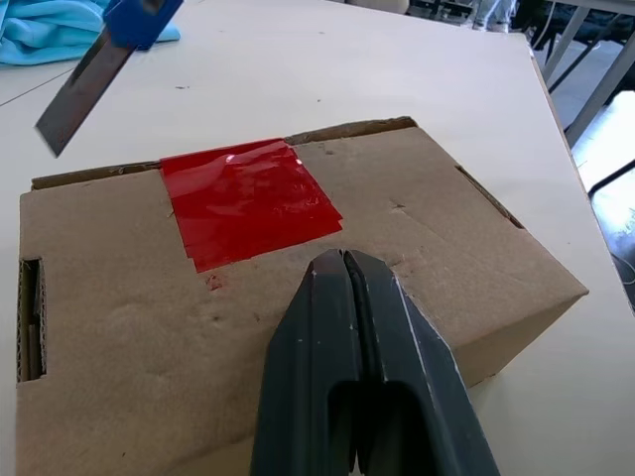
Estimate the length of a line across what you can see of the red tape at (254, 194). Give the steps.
True size: about 4.6 cm
Edge pixels: (176, 217), (312, 177)
Size in the image = sqrt((312 - 176)^2 + (217 - 177)^2) = 142 px
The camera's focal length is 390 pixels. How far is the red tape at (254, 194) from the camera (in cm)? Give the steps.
Distance = focal length * true size / size in the image = 390 * 4.6 / 142 = 12.6 cm
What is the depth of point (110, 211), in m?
0.116
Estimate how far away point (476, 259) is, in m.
0.114
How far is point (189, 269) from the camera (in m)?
0.104
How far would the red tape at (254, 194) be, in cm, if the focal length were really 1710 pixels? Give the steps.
Distance = focal length * true size / size in the image = 1710 * 4.6 / 142 = 55.4 cm
